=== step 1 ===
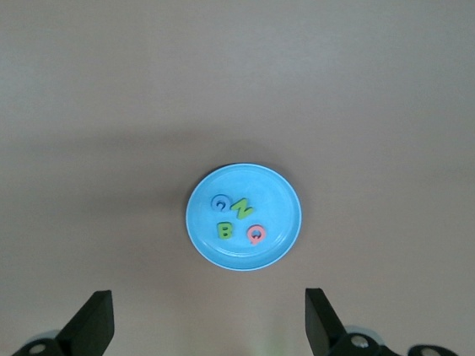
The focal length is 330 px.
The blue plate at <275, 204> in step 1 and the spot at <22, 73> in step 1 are 47 centimeters apart.
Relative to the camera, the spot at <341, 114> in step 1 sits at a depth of 54 centimeters.
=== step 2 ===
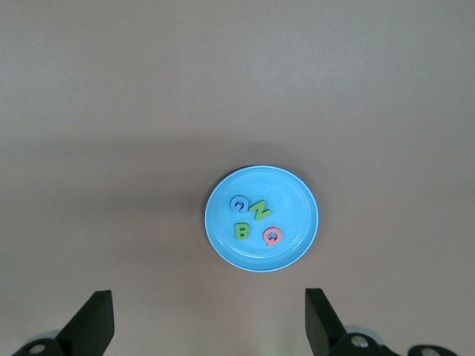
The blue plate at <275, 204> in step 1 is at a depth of 58 centimeters.
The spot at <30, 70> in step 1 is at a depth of 51 centimeters.
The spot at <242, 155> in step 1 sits 56 centimeters from the camera.
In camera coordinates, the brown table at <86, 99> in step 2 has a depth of 55 centimeters.
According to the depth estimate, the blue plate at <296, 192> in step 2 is 57 centimeters from the camera.
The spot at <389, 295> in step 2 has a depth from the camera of 63 centimeters.
